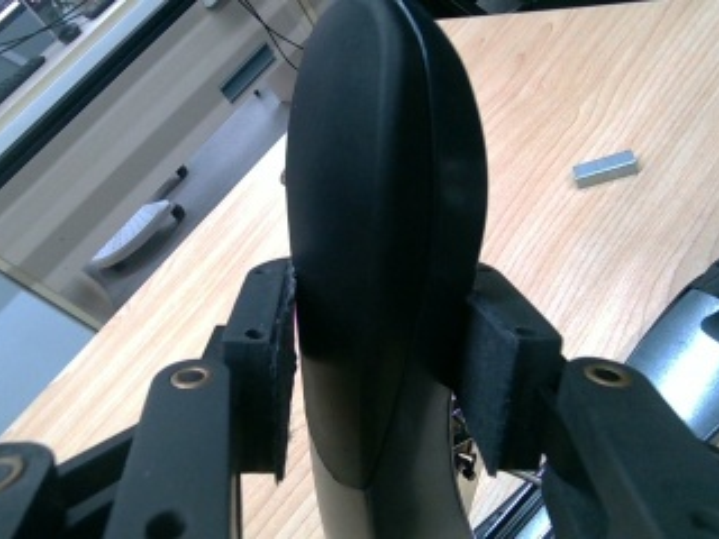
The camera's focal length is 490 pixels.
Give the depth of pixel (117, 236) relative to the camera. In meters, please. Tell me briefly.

In this image, the depth of pixel (117, 236) is roughly 1.851 m.

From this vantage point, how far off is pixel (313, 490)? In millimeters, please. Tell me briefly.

From the viewpoint of this photo, pixel (313, 490) is 289 mm away.

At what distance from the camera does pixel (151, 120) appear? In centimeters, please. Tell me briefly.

From the lens, pixel (151, 120) is about 135.2 cm away.

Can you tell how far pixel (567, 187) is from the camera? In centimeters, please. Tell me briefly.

Pixel (567, 187) has a depth from the camera of 33.7 cm.

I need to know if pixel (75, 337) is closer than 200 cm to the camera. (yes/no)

yes

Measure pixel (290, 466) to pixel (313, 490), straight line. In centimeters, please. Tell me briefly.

The vector from pixel (290, 466) to pixel (313, 490) has a length of 2.5 cm.

